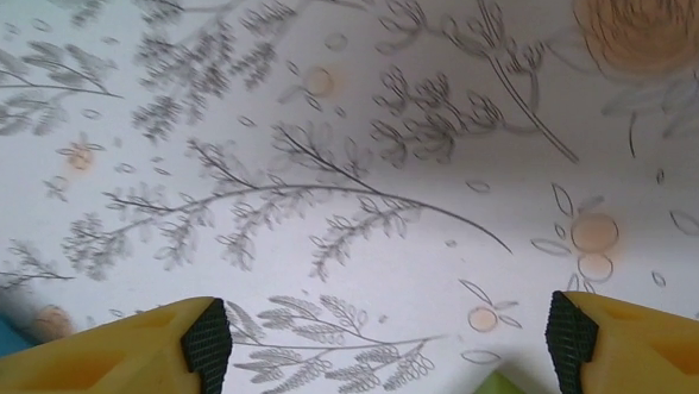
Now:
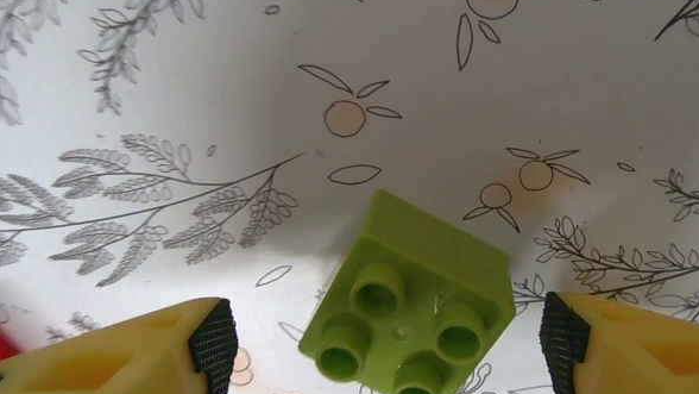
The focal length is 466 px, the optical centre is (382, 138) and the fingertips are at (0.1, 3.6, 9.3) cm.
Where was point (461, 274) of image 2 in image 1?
out of view
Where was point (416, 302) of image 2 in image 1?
out of view
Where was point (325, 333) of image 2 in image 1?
out of view
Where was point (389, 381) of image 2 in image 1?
out of view
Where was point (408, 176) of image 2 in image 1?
[518, 366]
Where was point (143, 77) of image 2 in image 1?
[349, 263]
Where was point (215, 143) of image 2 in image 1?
[387, 315]
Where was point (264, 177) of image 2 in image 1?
[415, 345]
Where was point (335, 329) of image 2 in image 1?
out of view
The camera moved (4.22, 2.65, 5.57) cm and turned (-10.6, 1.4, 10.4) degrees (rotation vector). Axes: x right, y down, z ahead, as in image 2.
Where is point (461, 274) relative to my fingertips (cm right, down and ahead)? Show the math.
Match in image 1: out of view, so can't triangulate
Depth by eye: about 8.4 cm
Right of the camera = (x - centre x) * depth / focal length = (461 - 382) * 8.4 / 466 = 1.4 cm
Down from the camera = (y - centre y) * depth / focal length = (274 - 138) * 8.4 / 466 = 2.5 cm
From the fingertips = (right, down, depth) - fingertips = (1.4, 2.5, 8.4) - (0.1, 3.6, 9.3) = (1.3, -1.1, -0.9) cm
Between the fingers? maybe
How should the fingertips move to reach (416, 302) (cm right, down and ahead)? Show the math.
Match in image 1: out of view, so can't triangulate
Depth by eye: about 8.5 cm
Right of the camera = (x - centre x) * depth / focal length = (416 - 382) * 8.5 / 466 = 0.6 cm
Down from the camera = (y - centre y) * depth / focal length = (302 - 138) * 8.5 / 466 = 3.0 cm
From the fingertips = (right, down, depth) - fingertips = (0.6, 3.0, 8.5) - (0.1, 3.6, 9.3) = (0.5, -0.6, -0.8) cm
Between the fingers? yes
